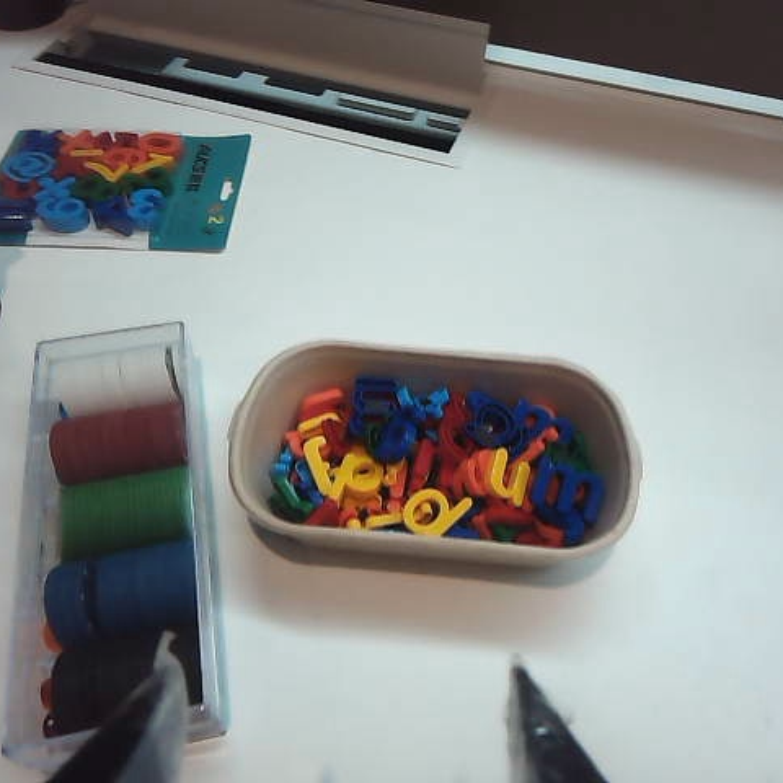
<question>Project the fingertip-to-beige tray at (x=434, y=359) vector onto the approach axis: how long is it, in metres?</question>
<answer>0.273</answer>
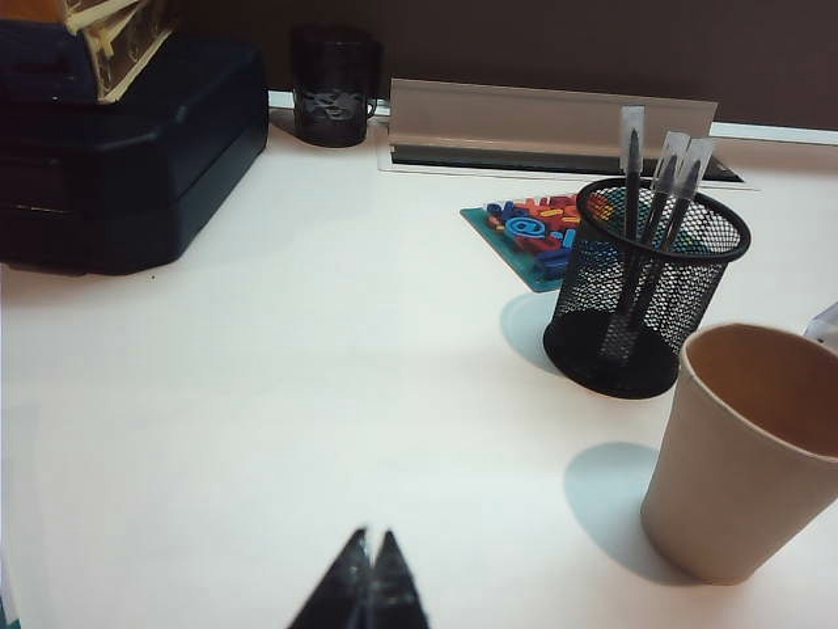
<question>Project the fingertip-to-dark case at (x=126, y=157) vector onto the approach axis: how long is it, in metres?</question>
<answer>0.288</answer>
